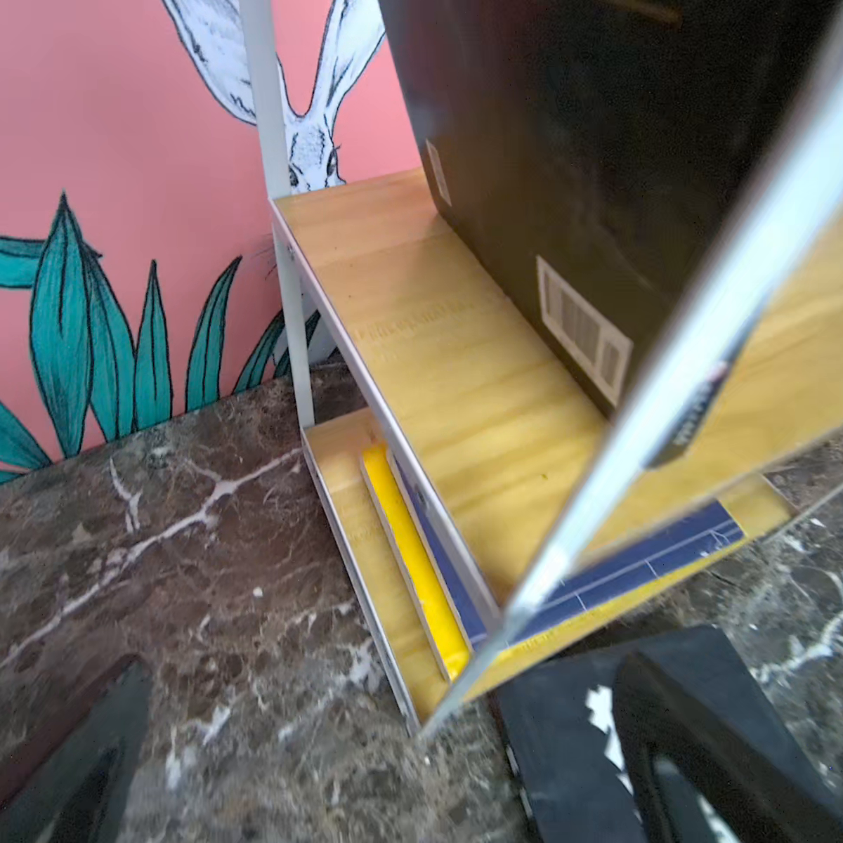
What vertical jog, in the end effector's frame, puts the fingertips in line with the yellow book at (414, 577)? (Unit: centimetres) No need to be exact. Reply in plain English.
For the arm to point straight at the yellow book at (414, 577), its up/down shift in the gripper's frame is 12 centimeters down.
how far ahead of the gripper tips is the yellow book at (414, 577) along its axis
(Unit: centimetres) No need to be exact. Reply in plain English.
The approach depth from the fingertips to the yellow book at (414, 577) is about 15 centimeters.
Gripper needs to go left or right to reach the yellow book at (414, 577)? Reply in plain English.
From the hand's current position, the yellow book at (414, 577) is to the right.
